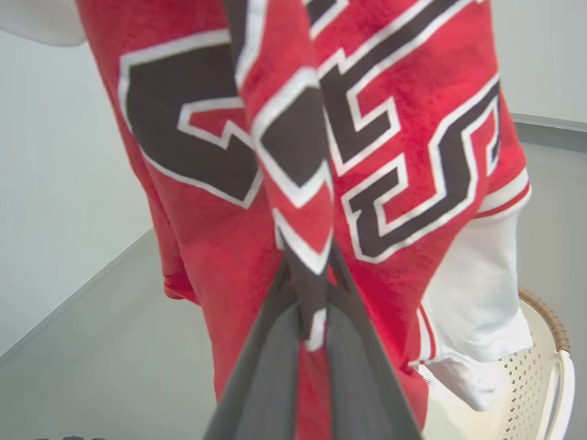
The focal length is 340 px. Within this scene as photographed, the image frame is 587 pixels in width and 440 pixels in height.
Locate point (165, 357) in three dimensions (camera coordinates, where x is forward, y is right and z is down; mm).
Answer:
(602, -227, 244)

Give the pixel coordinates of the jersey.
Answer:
[219, 242]

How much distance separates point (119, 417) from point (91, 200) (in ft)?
1.250

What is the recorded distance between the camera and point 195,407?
528mm

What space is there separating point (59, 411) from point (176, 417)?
0.234 m

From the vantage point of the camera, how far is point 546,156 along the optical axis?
683mm

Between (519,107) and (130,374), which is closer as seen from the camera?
(130,374)

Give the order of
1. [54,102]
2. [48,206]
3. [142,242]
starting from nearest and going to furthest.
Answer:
[54,102] < [48,206] < [142,242]

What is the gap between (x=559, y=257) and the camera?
1.730ft

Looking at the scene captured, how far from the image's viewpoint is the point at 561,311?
473 mm

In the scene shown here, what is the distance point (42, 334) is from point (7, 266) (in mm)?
210

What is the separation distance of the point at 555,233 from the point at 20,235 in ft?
3.014

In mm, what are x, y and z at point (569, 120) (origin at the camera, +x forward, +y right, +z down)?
(631, 541, -196)

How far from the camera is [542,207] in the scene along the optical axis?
60.1 centimetres

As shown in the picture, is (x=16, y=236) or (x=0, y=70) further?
(x=16, y=236)

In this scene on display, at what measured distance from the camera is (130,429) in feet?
1.738

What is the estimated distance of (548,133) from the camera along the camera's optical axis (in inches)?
28.64

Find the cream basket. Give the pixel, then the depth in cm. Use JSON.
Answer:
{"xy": [548, 379], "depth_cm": 31.2}

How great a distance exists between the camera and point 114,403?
0.569 meters
